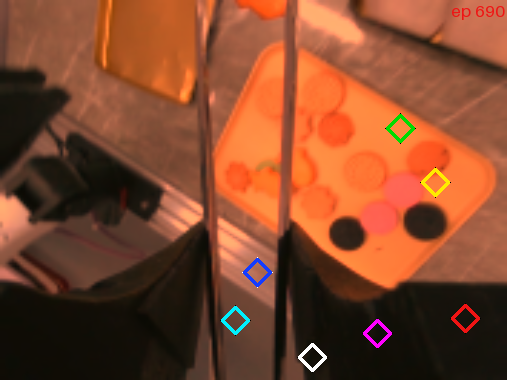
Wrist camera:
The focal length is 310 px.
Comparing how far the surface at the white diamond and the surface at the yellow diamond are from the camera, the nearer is the surface at the white diamond.
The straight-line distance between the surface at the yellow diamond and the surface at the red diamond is 37.8 centimetres.
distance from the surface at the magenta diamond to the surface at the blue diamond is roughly 46.3 centimetres
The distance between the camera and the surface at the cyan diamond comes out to 53.2 centimetres.
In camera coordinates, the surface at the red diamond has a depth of 3.1 centimetres.
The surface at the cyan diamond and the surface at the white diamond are 49.2 centimetres apart.
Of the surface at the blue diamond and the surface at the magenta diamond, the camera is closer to the surface at the magenta diamond.
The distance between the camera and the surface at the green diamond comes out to 35.8 centimetres.
